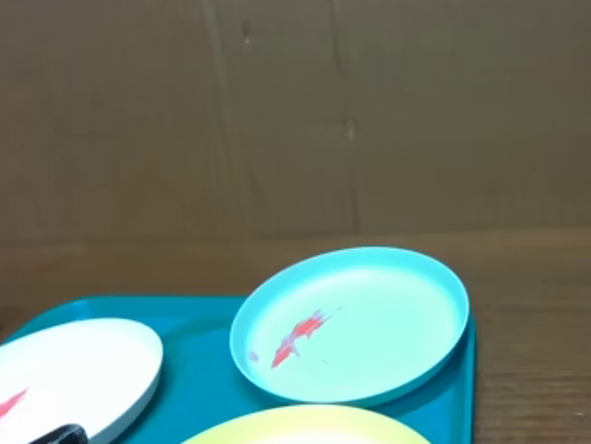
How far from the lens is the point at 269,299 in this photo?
1.586 feet

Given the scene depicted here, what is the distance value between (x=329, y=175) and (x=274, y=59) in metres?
0.140

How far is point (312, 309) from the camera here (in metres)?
0.474

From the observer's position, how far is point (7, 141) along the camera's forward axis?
0.777 m

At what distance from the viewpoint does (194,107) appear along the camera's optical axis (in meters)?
0.669

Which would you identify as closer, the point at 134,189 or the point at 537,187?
the point at 537,187

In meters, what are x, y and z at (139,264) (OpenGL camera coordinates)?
(-0.183, -0.052, -0.685)

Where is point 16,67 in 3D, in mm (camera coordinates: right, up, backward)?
(-337, 187, -728)

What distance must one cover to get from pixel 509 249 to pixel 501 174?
8.6 cm

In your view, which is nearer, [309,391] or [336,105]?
[309,391]

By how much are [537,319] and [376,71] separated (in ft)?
0.999

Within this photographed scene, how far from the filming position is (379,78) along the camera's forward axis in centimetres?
58.5

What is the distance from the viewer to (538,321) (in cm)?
42.1

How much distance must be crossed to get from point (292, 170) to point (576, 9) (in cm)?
33.7

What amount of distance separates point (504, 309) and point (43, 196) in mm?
628

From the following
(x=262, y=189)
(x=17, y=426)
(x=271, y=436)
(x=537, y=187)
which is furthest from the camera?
(x=262, y=189)

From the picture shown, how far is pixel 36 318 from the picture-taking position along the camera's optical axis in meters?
0.554

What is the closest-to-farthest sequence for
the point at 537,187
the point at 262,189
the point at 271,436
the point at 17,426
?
the point at 271,436 < the point at 17,426 < the point at 537,187 < the point at 262,189

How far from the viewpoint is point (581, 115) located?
52.9 cm

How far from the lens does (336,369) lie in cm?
40.2

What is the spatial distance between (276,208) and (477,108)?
0.261m

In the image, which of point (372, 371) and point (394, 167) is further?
point (394, 167)

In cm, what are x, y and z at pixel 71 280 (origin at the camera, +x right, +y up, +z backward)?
(-25.9, -6.9, -67.6)
